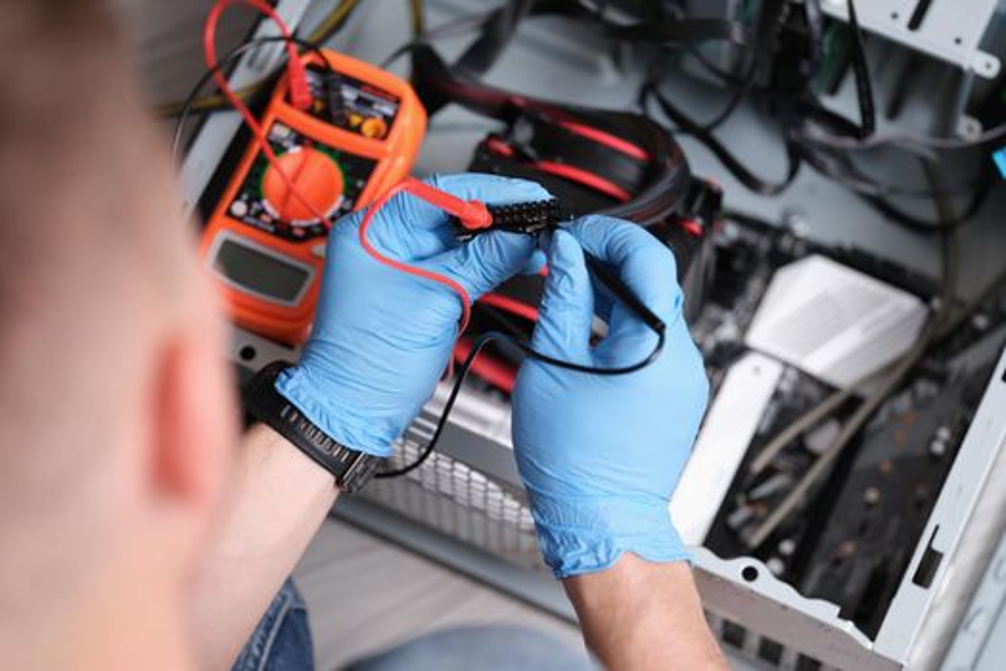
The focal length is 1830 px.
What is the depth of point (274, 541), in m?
0.883
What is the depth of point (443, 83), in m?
1.025
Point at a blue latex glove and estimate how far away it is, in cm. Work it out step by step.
Position in the image: (606, 416)
Edge pixels: (598, 570), (614, 221)
Size in the image = √((614 − 598)² + (570 − 221)²) = 349 px
Real size ≈ 16.4 cm
Distance from the camera = focal length × real size / size in the image = 1830 × 16.4 / 349 = 86.0 cm
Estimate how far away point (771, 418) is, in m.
1.050
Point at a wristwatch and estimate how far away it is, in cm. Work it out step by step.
Position in the image: (305, 432)
Edge pixels: (250, 382), (365, 484)
Size in the image = √((365 − 250)² + (484 − 382)²) = 154 px
Real size ≈ 7.5 cm
Distance from the camera = focal length × real size / size in the image = 1830 × 7.5 / 154 = 89.1 cm
